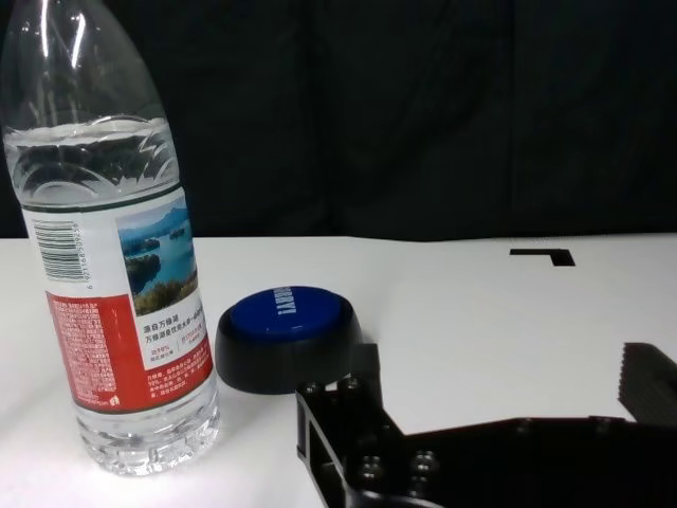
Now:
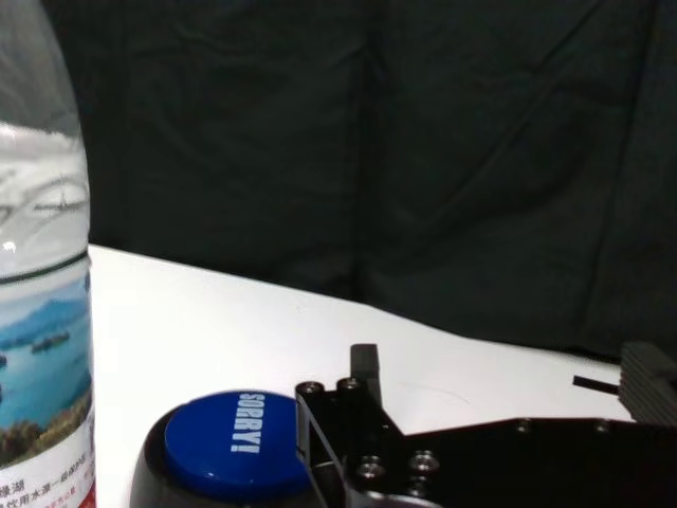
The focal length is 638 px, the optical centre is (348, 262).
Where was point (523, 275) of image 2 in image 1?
[459, 183]
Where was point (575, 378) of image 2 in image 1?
[512, 250]
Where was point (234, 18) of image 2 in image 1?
[192, 27]
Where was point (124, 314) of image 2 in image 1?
hidden
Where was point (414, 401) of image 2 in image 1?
[394, 286]
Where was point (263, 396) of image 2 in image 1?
[288, 287]
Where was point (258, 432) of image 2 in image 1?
[292, 302]
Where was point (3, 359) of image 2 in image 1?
[158, 242]
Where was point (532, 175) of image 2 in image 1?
[449, 103]
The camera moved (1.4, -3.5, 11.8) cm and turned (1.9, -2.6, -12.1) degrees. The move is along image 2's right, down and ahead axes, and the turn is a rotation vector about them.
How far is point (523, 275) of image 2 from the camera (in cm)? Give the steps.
Same point in image 1: (459, 183)
Lens distortion: small
Corrected for the turn = (459, 183) rotated by (-1.9, 2.6, 12.1) degrees = (501, 232)
Shift in y = 232 − 275 = -43 px
Pixels from centre = 232 − 262 = -30 px
Depth = (focal length × move down − pixels from centre × move ahead) ÷ shift = (638 × (-3.5) − (-30) × 11.8) ÷ (-43) = (-2233 − (-354)) ÷ (-43) = -1879 ÷ (-43) = 43.7 cm
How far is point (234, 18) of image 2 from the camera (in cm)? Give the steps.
Same point in image 1: (192, 27)
Lens distortion: small
Corrected for the turn = (192, 27) rotated by (-1.9, 2.6, 12.1) degrees = (273, 29)
Shift in x = 273 − 234 = 39 px
Pixels from centre = 273 − 348 = -75 px
Depth = (focal length × move right − pixels from centre × move ahead) ÷ shift = (638 × 1.4 − (-75) × 11.8) ÷ 39 = (893.2 − (-885)) ÷ 39 = 1778.2 ÷ 39 = 45.6 cm
